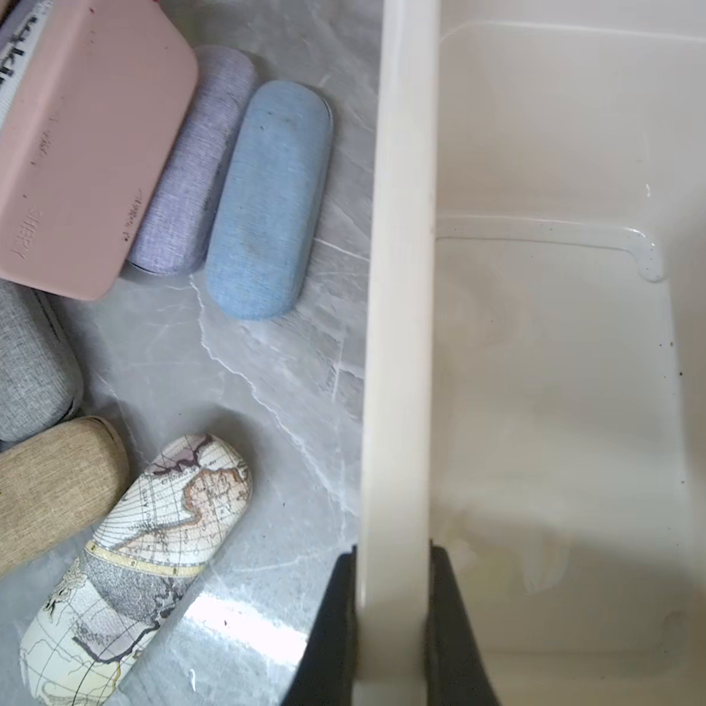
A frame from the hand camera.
On a centred gripper, which side is a bumper pad against the pink case at pixel column 96, row 116 least needed, right or left?
Answer: right
If the cream-white plastic tub at pixel column 653, row 354 slid sideways at a constant speed, which way, right or left, would get it out of the photo sooner?
Answer: right
Rotate the picture 90 degrees anticlockwise: which edge, bottom or top, is the pink case at pixel column 96, row 116 now closer to?
Answer: bottom
